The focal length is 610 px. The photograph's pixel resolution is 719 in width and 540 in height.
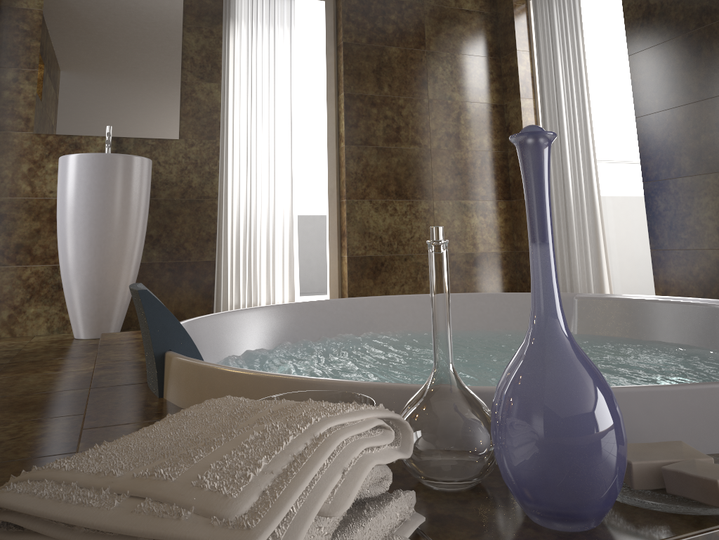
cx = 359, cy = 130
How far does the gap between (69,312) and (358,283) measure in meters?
1.66

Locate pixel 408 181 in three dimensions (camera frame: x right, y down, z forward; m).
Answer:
(0.33, 0.34, 4.11)

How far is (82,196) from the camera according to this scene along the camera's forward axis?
9.77 ft

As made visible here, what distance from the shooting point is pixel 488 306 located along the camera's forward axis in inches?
96.5

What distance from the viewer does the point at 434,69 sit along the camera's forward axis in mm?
4355

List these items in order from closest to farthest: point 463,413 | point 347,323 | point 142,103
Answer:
point 463,413 < point 347,323 < point 142,103

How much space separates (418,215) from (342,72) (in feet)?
3.57

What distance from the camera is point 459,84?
4408 millimetres

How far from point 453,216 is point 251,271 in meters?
1.45

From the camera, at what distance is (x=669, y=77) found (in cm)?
315

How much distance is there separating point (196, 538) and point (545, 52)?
156 inches

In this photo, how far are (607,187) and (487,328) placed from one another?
7.14ft

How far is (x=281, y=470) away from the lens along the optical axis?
1.49 feet

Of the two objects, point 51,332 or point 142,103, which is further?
point 142,103

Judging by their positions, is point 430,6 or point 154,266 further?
point 430,6

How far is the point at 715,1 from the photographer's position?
2.92 m

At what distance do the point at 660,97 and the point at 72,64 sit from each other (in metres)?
3.24

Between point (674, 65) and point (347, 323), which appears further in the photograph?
point (674, 65)

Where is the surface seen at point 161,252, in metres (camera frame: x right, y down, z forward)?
(-1.13, 0.70, 3.46)

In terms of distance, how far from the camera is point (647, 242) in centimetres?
405

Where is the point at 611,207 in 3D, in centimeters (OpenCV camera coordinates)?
(172, 53, 414)

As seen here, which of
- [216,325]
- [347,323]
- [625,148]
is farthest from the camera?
[625,148]

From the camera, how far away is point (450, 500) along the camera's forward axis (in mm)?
675
